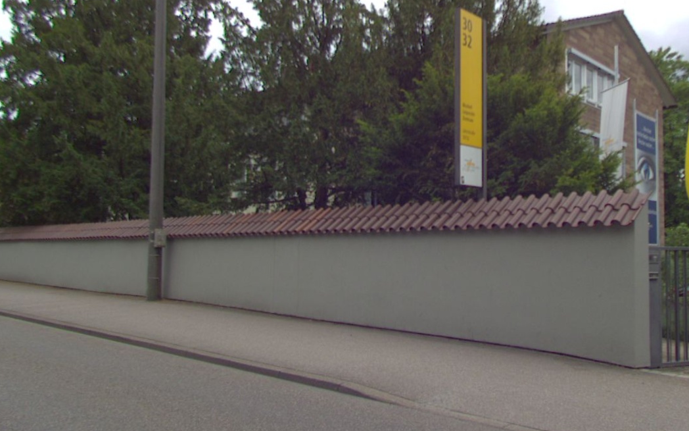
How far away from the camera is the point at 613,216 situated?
770 cm

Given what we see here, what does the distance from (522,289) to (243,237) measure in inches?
258

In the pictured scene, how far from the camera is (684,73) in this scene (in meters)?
52.6

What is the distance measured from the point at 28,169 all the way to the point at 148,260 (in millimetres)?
8555

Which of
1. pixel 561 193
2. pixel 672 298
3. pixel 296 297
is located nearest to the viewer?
pixel 672 298

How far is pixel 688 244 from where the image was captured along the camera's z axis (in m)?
8.31

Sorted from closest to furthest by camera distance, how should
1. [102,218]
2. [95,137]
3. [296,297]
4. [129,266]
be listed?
[296,297] → [129,266] → [95,137] → [102,218]

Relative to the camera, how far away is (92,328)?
37.9 feet

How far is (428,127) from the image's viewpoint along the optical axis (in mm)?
11434

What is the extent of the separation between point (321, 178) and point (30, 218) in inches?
551

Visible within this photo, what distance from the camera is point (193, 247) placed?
49.4 ft

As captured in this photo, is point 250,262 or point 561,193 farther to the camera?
point 250,262

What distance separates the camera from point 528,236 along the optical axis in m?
8.67

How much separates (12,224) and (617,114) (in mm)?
22188

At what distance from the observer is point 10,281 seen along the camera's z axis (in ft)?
76.1

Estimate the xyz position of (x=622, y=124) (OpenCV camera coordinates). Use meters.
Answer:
(6.85, -2.19, 15.60)

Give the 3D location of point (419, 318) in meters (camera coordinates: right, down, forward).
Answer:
(1.16, 1.54, 10.03)

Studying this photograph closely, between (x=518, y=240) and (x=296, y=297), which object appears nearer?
(x=518, y=240)

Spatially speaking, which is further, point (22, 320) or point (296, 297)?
point (22, 320)

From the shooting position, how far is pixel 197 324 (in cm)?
1180

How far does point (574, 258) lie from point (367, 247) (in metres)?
3.76

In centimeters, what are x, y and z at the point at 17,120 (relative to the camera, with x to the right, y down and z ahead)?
(-1281, -366, 2716)

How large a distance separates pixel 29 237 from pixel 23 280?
1.39 m
